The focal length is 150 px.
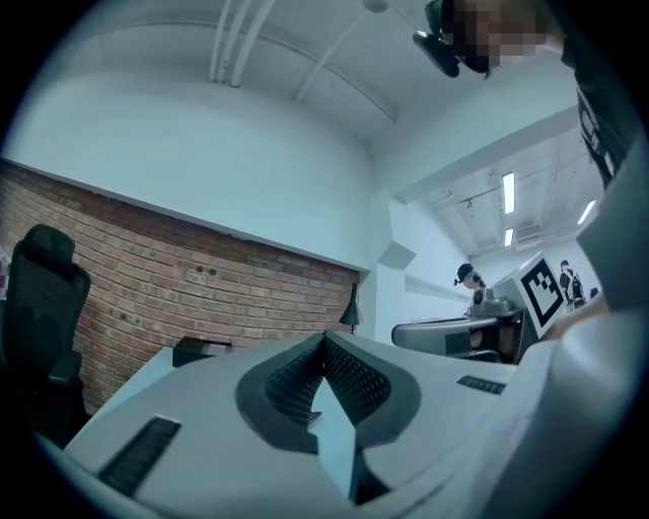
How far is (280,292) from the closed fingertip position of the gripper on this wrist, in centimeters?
82.8

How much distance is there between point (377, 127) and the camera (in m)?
1.466

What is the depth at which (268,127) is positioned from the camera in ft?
2.998

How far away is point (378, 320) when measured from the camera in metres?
1.011

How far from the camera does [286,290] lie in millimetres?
899

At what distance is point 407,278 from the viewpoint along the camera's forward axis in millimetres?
1551

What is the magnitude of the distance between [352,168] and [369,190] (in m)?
0.271

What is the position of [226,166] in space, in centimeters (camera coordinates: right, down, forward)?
(-55.2, -50.9, 70.5)

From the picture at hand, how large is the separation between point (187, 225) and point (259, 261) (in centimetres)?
45.4

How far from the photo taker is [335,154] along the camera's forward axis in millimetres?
1267

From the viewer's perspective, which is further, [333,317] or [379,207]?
[379,207]

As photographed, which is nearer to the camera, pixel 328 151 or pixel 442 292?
pixel 328 151

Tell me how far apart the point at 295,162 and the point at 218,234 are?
2.341 feet

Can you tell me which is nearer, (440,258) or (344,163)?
(344,163)

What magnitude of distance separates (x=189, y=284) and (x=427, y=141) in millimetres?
2048

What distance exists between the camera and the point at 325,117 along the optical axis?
4.494ft

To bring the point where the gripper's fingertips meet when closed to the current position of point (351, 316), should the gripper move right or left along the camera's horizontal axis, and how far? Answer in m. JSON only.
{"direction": "right", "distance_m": 0.137}

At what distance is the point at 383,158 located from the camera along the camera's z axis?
4.816 feet

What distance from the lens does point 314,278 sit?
102.5 centimetres

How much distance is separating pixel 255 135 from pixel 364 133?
1406mm

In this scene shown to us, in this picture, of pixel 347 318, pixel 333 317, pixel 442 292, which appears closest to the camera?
pixel 347 318

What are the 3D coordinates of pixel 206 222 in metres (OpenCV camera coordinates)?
(-0.573, -0.165, 0.626)

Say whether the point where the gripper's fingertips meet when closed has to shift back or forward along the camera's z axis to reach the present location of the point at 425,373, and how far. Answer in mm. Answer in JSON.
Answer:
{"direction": "back", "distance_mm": 65}

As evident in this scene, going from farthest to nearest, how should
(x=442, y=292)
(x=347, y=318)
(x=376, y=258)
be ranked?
(x=442, y=292)
(x=376, y=258)
(x=347, y=318)

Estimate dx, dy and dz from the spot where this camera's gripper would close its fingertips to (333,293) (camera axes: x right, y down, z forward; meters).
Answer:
(0.057, 0.215, 0.969)

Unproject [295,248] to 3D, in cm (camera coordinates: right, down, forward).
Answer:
(-16.5, -4.4, 86.9)

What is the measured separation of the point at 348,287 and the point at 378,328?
1.257 feet
